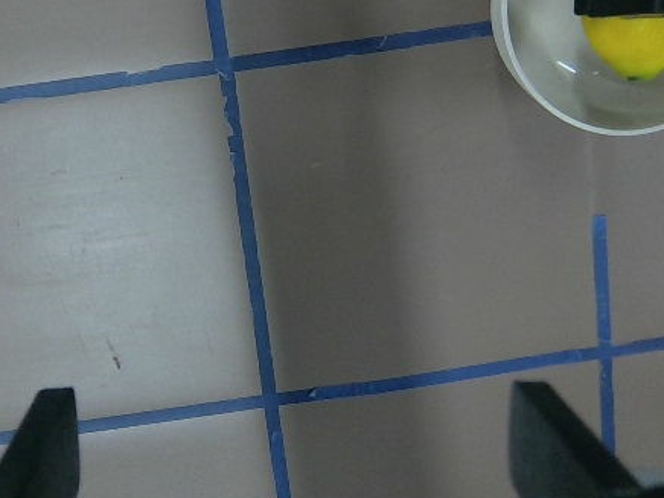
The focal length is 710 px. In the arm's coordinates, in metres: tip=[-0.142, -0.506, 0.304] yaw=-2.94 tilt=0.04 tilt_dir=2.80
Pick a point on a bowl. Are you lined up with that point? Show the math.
Bowl: pixel (545, 51)
Where the gripper would land: (239, 169)
Gap right in the image ≈ 0.202 m
Gap up in the image ≈ 0.073 m
Image right, in the arm's axes = (cos(yaw), sin(yaw)) = (cos(-2.94), sin(-2.94)) = (-0.980, -0.200)
Image up, in the arm's axes = (-sin(yaw), cos(yaw)) = (0.200, -0.980)
Move = gap right × image right + gap up × image up = 0.202 × (-0.980, -0.200) + 0.073 × (0.200, -0.980) = (-0.183, -0.112) m
Target = tip + move = (-0.142, -0.506) + (-0.183, -0.112) = (-0.325, -0.618) m
Distance to move = √((-0.183)² + (-0.112)²) = 0.215 m
Lined up (within 0.02 m)? 0.215 ≥ 0.02, so no
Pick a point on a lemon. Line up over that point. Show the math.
Lemon: pixel (637, 47)
Where the gripper would land: (239, 169)
Gap right in the image ≈ 0.227 m
Gap up in the image ≈ 0.074 m
Image right, in the arm's axes = (cos(yaw), sin(yaw)) = (cos(-2.94), sin(-2.94)) = (-0.980, -0.200)
Image up, in the arm's axes = (-sin(yaw), cos(yaw)) = (0.200, -0.980)
Move = gap right × image right + gap up × image up = 0.227 × (-0.980, -0.200) + 0.074 × (0.200, -0.980) = (-0.208, -0.118) m
Target = tip + move = (-0.142, -0.506) + (-0.208, -0.118) = (-0.350, -0.624) m
Distance to move = √((-0.208)² + (-0.118)²) = 0.239 m
Lined up already (within 0.02 m)? 0.239 ≥ 0.02, so no
